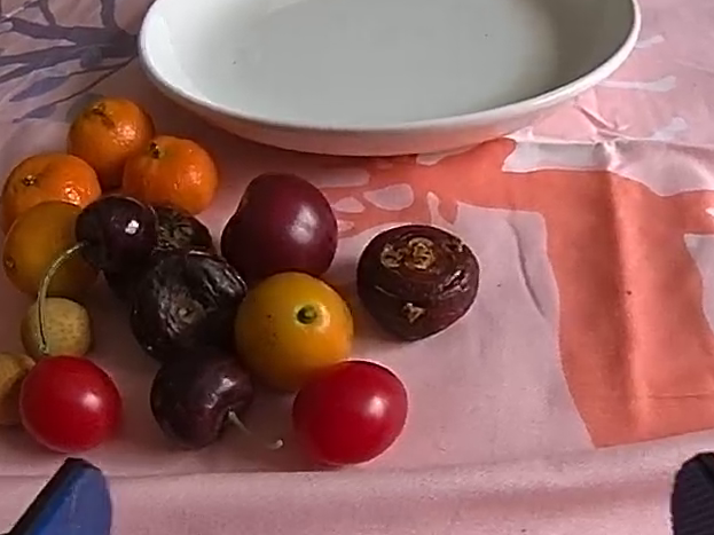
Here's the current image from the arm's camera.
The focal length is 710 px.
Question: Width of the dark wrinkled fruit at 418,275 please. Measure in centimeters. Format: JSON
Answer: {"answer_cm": 3.8}

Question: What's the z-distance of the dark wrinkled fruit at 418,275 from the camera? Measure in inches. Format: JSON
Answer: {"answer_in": 8.9}

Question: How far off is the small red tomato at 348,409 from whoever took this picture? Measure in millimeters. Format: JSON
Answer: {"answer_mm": 188}

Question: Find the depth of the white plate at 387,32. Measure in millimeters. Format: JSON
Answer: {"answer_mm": 367}

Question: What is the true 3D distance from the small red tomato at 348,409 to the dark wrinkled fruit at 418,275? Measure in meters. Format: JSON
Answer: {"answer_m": 0.056}

